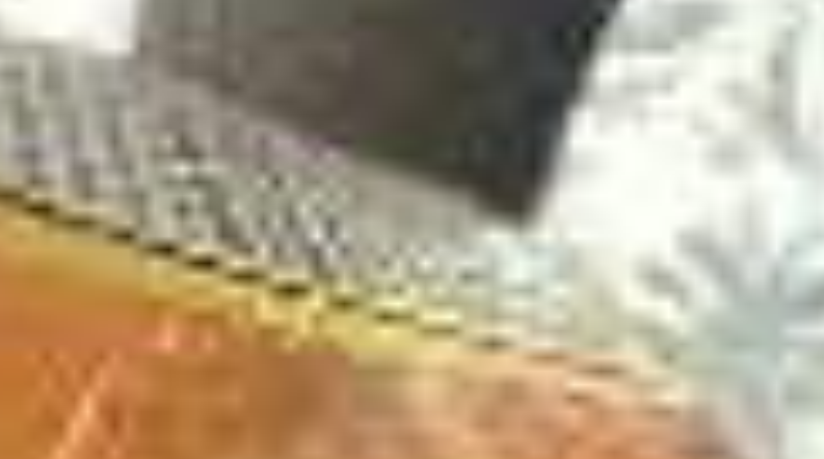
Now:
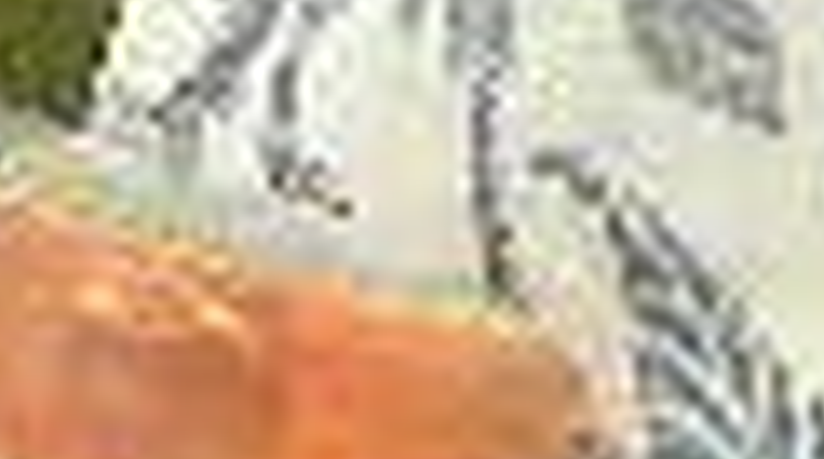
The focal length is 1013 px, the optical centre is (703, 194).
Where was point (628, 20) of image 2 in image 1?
out of view
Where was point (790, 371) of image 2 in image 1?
out of view
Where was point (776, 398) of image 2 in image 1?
out of view
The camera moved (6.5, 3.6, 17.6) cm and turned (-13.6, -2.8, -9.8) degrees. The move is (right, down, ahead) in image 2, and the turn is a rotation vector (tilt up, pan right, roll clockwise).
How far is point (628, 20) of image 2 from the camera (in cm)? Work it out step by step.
Match in image 1: out of view, so can't triangulate
Estimated depth ≈ 14.3 cm
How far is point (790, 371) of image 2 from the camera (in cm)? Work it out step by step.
Match in image 1: out of view, so can't triangulate
Estimated depth ≈ 11.8 cm
